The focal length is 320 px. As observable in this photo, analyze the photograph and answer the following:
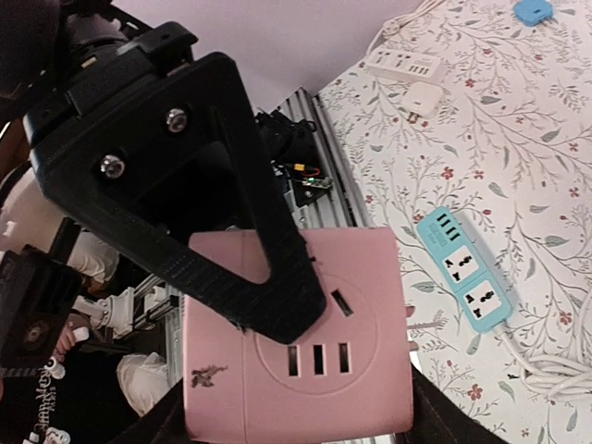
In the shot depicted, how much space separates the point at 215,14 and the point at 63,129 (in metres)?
0.61

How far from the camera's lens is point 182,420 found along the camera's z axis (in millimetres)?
77

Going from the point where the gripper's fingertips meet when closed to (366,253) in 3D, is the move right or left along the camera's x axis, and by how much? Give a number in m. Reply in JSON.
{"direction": "right", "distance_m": 0.018}

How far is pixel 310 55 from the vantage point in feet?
2.09

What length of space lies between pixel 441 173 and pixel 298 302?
0.40m

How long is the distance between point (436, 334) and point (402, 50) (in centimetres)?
50.8

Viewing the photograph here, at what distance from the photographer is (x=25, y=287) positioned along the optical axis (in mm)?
83

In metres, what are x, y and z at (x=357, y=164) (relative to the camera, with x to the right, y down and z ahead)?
(0.101, -0.094, 0.518)

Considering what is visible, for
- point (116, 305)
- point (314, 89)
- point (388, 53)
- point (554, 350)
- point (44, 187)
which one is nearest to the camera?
point (44, 187)

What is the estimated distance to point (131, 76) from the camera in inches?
2.95

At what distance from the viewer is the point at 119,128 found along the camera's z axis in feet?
0.23

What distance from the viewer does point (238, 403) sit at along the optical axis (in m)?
0.07

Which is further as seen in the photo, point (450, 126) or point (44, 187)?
point (450, 126)

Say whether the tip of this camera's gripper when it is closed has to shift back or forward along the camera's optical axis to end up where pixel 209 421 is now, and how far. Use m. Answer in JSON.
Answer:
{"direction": "back", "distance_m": 0.021}

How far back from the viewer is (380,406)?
0.07 meters

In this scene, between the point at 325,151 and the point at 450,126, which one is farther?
the point at 325,151

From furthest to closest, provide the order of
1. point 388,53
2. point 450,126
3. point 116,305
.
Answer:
point 116,305 → point 388,53 → point 450,126

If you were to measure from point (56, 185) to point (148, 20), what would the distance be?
25.30 inches

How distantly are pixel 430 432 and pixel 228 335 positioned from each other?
2.68 inches

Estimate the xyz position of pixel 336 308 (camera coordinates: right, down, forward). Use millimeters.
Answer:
(10, 23, 80)

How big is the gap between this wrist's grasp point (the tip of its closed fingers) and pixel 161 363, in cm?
81.0

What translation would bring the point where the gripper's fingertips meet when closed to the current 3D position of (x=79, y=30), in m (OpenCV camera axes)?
(-0.115, -0.152, 0.024)

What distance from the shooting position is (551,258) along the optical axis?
0.28 meters

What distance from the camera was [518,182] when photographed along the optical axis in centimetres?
32.7

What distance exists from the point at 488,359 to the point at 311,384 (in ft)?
1.06

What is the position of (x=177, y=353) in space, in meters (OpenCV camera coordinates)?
(-0.297, 0.330, 0.694)
